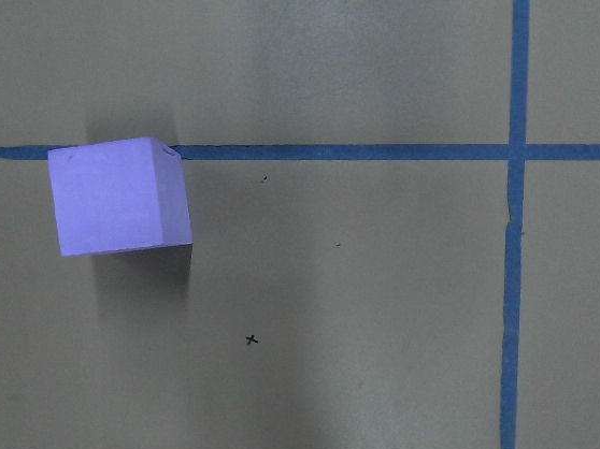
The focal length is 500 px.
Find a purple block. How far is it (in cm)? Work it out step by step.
Position in the image: (118, 190)
Endpoints: (54, 205), (183, 188)
Size in pixels = sqrt((183 - 54)**2 + (205 - 188)**2) = 130 px
True size ~ 7.7 cm
Depth = focal length * true size / size in pixels = 500 * 7.7 / 130 = 29.6 cm
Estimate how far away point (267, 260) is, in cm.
32.6
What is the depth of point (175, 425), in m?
0.335
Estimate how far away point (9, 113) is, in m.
0.335
